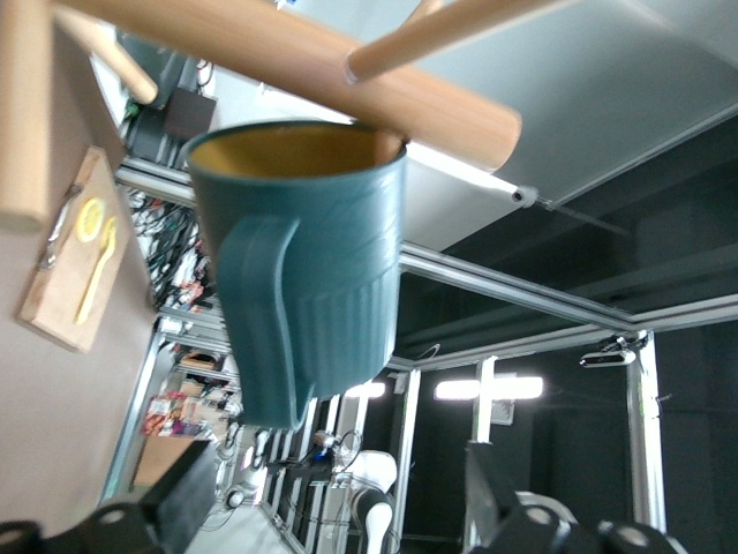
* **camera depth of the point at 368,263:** 15 centimetres
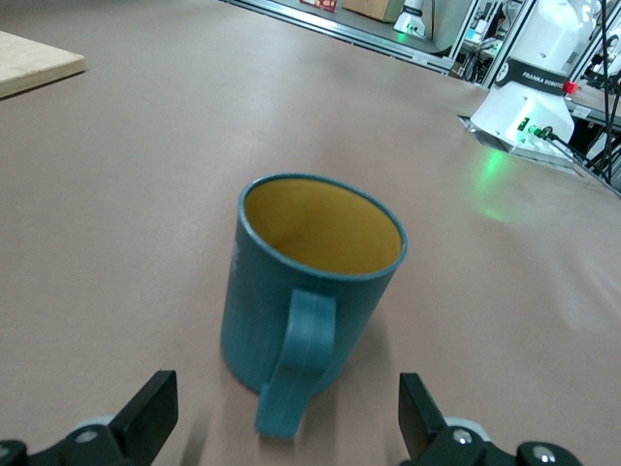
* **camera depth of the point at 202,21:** 95 centimetres
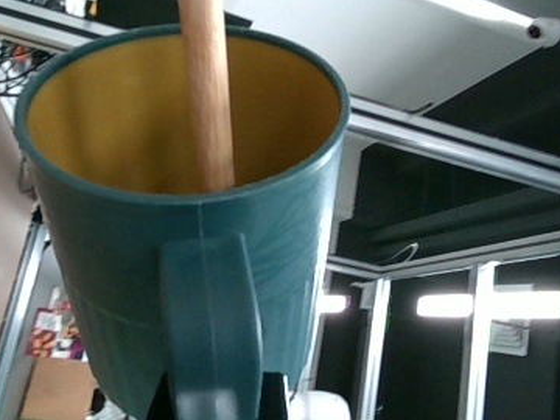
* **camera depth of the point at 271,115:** 18 centimetres
